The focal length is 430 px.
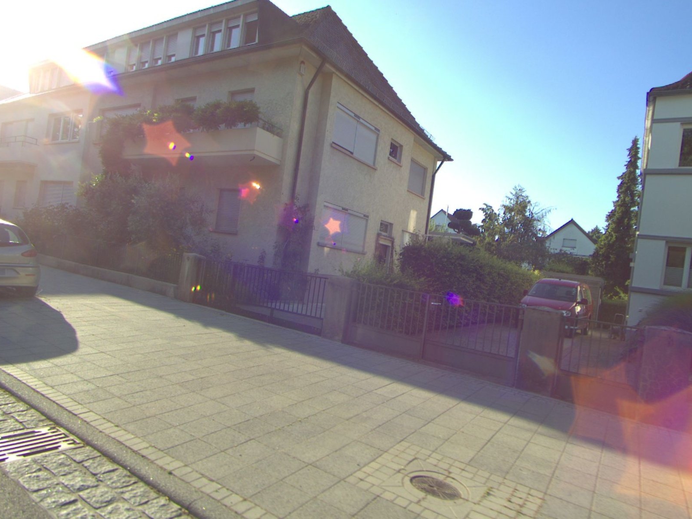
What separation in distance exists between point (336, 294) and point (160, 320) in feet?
10.0

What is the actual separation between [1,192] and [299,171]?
2101 cm

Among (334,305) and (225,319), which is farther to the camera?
(225,319)

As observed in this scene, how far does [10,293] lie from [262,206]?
253 inches

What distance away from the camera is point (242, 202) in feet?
44.9

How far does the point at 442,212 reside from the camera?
70.2m

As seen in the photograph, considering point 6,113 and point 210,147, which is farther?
point 6,113

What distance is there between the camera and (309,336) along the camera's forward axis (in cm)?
778

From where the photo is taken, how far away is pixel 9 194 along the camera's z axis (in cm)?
2375

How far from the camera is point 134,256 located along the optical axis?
39.2ft

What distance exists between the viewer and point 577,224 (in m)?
59.5

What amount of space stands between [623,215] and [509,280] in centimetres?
2823

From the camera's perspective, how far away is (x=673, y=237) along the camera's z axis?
425 inches

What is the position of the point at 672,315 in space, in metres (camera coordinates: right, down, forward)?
(5.36, 0.89, 6.64)

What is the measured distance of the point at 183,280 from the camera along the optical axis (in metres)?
10.2

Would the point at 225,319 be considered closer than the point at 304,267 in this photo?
Yes

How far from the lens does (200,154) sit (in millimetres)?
13415

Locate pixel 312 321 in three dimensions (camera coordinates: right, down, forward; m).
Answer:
(-0.74, 1.36, 9.75)

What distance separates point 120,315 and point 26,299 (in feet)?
6.69

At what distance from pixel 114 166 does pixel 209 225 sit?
18.3 ft

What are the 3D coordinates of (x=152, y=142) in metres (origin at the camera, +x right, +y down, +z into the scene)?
(-6.45, -3.78, 14.90)

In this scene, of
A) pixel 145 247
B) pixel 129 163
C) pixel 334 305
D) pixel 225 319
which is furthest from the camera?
pixel 129 163

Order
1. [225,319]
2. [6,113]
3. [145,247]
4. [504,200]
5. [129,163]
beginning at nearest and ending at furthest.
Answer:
1. [225,319]
2. [145,247]
3. [129,163]
4. [6,113]
5. [504,200]
